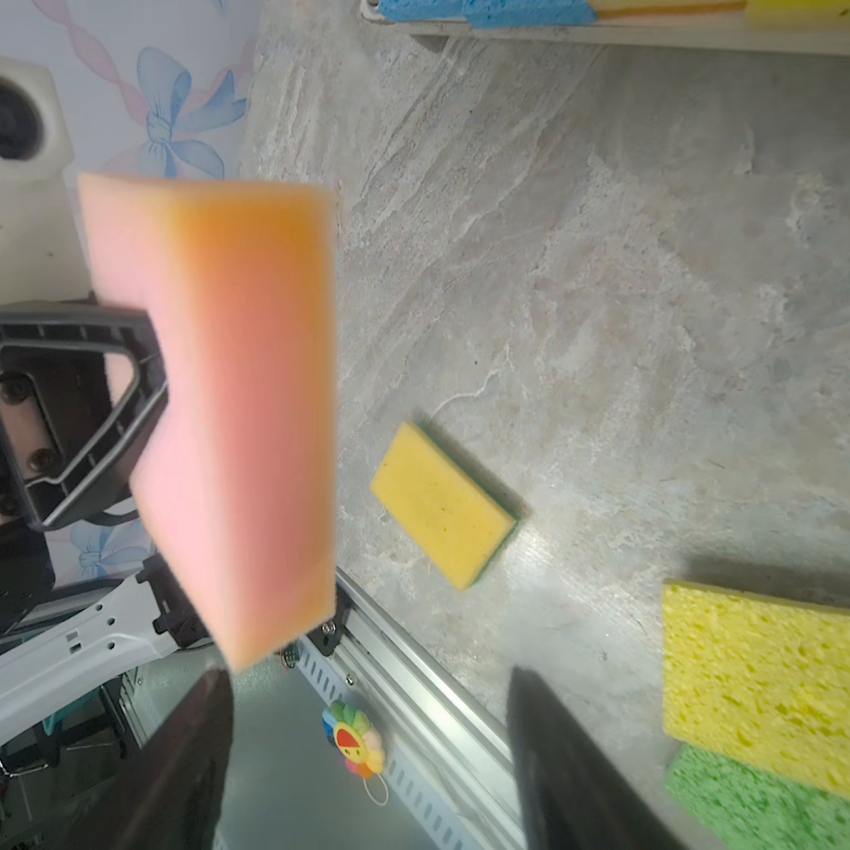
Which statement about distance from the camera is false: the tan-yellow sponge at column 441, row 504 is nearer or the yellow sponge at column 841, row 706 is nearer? the tan-yellow sponge is nearer
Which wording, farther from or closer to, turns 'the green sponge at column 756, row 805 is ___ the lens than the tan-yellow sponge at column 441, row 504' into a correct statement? closer to
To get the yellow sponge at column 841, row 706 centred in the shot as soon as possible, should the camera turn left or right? right
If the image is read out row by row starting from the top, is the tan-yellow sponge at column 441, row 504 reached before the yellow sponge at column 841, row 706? yes
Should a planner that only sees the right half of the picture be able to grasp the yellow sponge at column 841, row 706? yes
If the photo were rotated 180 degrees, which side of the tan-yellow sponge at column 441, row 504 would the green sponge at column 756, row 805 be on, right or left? left
